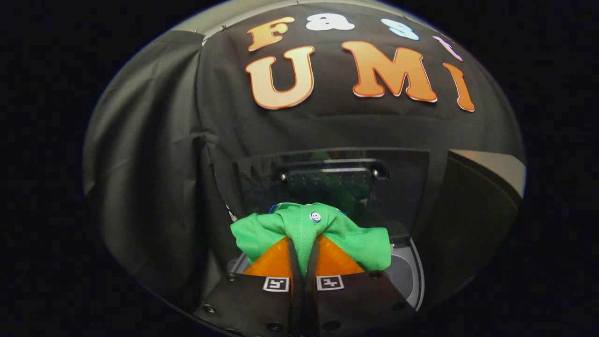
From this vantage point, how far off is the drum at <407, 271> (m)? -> 0.194m
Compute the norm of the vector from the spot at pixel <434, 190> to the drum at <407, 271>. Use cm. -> 49.5cm
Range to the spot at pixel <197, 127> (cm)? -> 57.1cm
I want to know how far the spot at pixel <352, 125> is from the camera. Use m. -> 0.526m
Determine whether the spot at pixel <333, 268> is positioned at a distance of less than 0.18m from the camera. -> Yes
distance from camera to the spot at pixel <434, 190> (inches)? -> 19.4in
